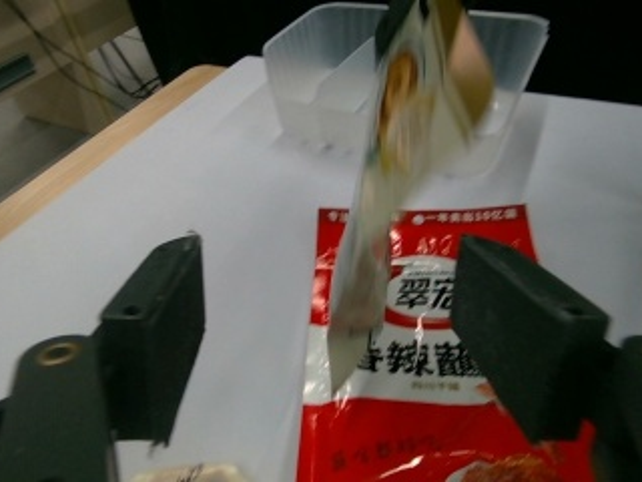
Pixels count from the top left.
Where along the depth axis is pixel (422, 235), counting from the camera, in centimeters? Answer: 34.1
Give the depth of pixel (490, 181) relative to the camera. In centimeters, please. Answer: 39.1
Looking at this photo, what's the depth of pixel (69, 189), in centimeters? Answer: 42.4
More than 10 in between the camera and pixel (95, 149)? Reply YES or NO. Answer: YES
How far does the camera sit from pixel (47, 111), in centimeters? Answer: 170.4
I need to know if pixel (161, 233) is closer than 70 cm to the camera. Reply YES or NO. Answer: YES
